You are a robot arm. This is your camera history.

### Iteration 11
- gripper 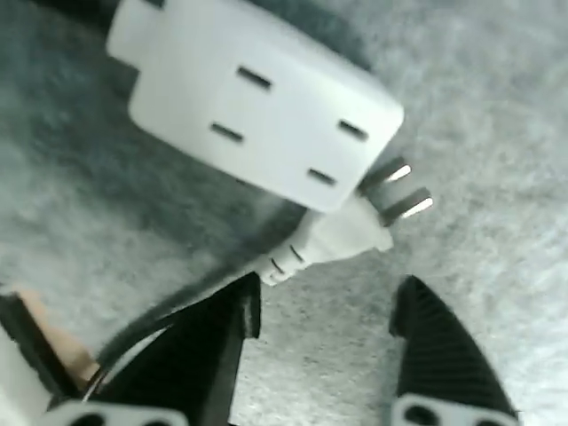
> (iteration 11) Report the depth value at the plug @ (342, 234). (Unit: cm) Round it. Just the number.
12

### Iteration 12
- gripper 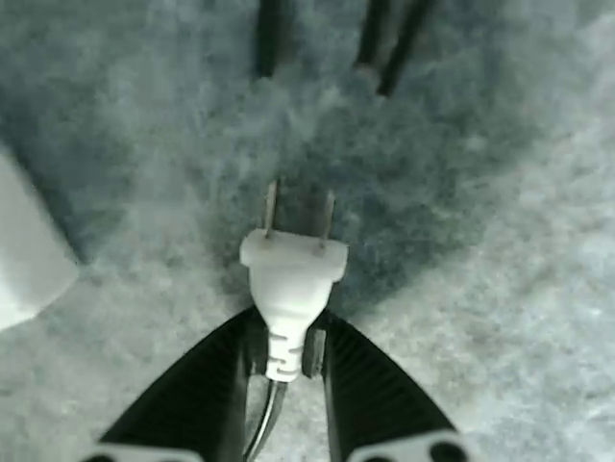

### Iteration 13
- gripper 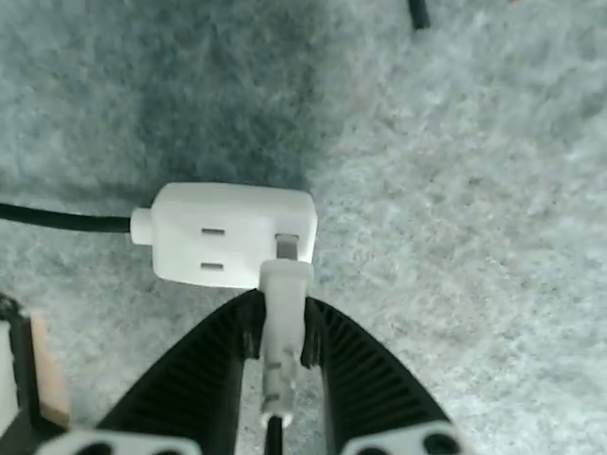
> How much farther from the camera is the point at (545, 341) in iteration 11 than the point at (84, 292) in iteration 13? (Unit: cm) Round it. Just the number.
3
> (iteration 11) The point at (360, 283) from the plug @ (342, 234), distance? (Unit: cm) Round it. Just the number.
3
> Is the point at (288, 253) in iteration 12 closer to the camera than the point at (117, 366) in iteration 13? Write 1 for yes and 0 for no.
1
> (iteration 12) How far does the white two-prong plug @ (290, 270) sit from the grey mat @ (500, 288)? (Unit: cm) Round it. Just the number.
6
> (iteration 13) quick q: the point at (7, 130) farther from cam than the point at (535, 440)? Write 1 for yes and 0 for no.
0
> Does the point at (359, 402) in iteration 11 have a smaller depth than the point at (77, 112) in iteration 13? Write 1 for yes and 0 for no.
0
